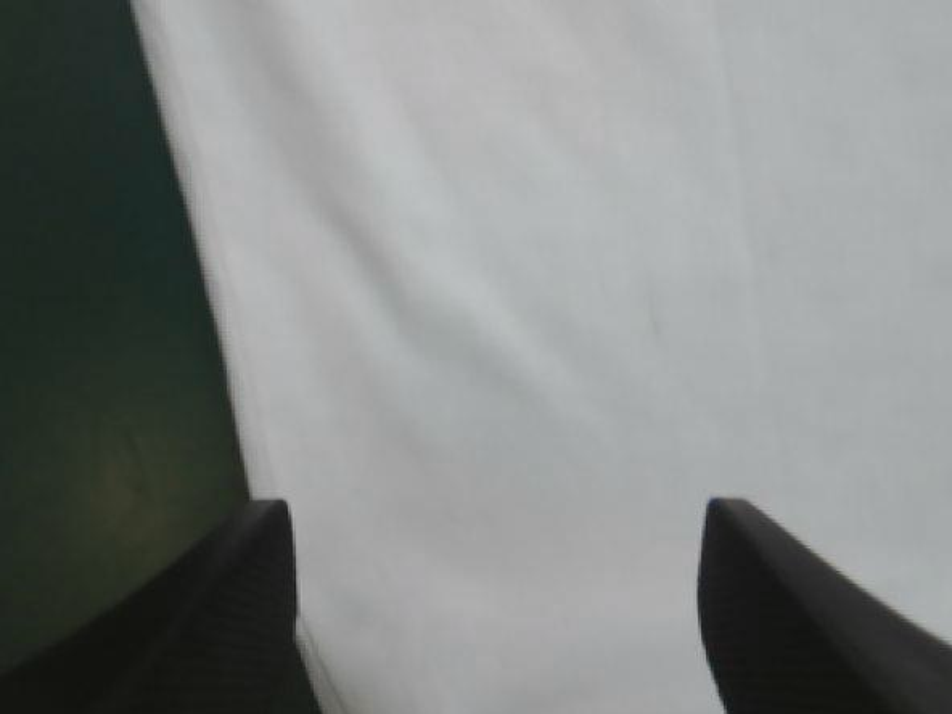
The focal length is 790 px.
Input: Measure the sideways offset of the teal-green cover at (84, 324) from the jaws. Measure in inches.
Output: left: 4.0
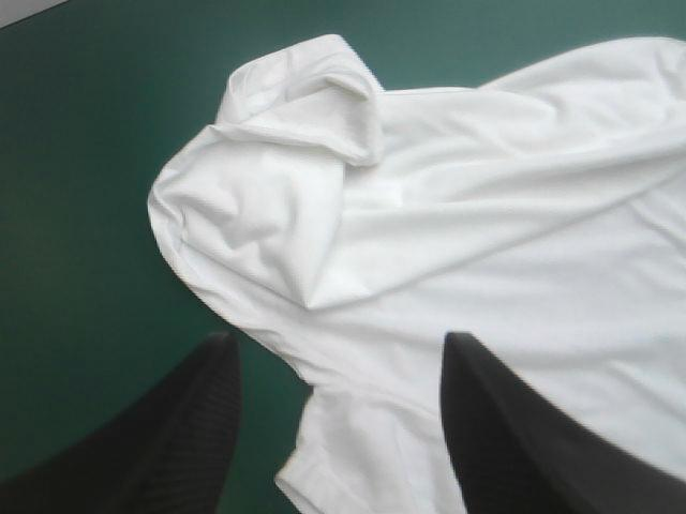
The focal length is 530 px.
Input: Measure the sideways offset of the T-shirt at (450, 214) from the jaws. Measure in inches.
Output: right: 3.1
